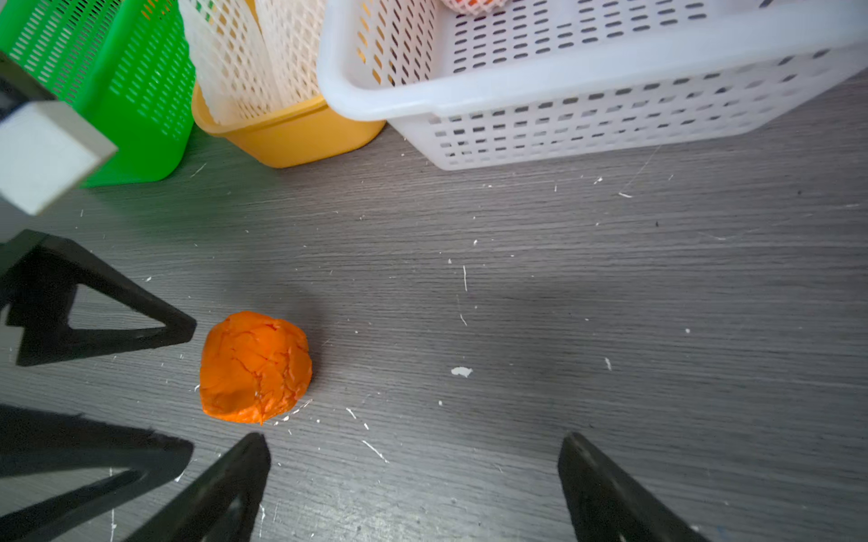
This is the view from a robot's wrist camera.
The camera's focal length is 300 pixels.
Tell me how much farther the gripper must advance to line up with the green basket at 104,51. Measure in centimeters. Roughly 22.6 cm.
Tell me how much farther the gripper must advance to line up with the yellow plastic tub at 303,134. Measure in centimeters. Roughly 18.8 cm.
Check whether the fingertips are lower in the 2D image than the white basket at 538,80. Yes.
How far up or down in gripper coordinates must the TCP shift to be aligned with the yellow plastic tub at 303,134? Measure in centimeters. Up: 7.3 cm.
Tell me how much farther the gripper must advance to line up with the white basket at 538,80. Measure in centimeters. Roughly 6.1 cm.
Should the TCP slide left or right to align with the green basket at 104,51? Left.
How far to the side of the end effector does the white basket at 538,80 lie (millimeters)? Right: 41 mm.
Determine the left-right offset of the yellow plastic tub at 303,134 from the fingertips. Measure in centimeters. Left: 9.0 cm.
